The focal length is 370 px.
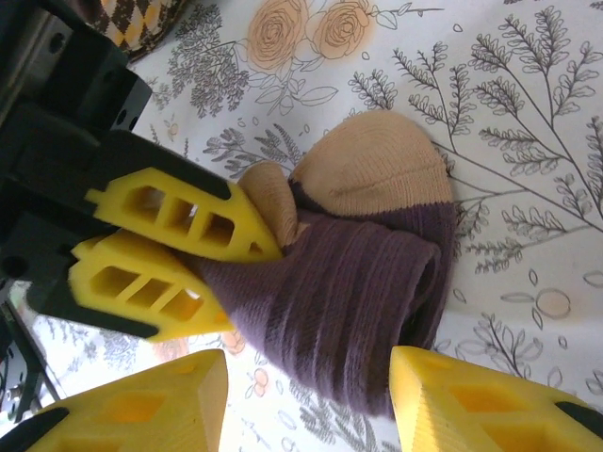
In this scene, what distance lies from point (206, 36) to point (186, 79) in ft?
0.096

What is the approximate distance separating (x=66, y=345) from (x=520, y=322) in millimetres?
342

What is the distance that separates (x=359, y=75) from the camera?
0.159 metres

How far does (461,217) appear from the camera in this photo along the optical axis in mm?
131

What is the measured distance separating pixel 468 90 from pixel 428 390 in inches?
4.27

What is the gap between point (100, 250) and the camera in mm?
102

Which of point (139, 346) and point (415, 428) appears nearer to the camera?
point (415, 428)

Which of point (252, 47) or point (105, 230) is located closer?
point (105, 230)

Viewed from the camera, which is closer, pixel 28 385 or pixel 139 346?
pixel 139 346

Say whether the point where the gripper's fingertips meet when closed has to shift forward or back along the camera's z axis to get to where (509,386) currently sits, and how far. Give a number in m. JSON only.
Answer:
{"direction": "back", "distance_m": 0.025}

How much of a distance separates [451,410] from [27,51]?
0.127 meters

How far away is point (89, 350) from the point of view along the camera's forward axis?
11.30 inches

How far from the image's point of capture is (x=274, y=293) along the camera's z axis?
4.36 inches

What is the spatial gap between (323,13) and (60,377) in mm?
348

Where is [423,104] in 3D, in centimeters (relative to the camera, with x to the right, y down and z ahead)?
(4.6, -4.7, 14.2)

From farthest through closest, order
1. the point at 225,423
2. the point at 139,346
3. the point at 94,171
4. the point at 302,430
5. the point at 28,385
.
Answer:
the point at 28,385 > the point at 139,346 > the point at 225,423 > the point at 302,430 > the point at 94,171

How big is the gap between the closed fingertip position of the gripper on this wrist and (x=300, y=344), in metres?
0.011

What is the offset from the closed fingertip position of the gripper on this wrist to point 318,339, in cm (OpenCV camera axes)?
(0.3, -0.4, 0.9)

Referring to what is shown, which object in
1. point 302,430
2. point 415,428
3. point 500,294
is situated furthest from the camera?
point 302,430

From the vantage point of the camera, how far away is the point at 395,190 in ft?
0.419

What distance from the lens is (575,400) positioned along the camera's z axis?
6.3cm

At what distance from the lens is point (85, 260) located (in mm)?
102

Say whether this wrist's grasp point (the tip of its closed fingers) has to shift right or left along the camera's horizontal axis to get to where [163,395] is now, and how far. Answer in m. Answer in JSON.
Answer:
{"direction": "left", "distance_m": 0.028}

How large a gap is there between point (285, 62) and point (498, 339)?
154 mm

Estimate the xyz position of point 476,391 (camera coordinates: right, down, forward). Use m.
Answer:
(0.034, 0.032, 0.071)

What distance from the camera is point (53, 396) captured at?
326mm

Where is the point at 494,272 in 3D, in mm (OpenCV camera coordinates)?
(65, 16, 124)
